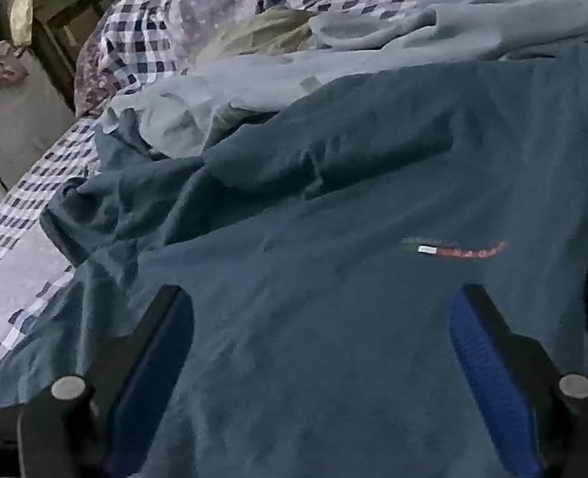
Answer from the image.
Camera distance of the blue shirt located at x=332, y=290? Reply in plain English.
Along the camera's viewing axis, the blue shirt located at x=332, y=290 is 289 millimetres out.

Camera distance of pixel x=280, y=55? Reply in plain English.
Along the camera's viewing axis, pixel x=280, y=55 is 540 millimetres out.

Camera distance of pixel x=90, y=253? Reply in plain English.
Along the camera's viewing axis, pixel x=90, y=253 is 476 millimetres out.

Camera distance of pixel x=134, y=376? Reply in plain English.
Along the camera's viewing axis, pixel x=134, y=376 is 84 millimetres out.

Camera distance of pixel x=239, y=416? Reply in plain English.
Along the camera's viewing axis, pixel x=239, y=416 is 246 millimetres out.

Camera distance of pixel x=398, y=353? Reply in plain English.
Along the camera's viewing axis, pixel x=398, y=353 is 235 millimetres out.

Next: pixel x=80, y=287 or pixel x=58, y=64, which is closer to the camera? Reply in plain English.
In the depth comparison of pixel x=80, y=287 and pixel x=58, y=64, the closer one is pixel x=80, y=287.

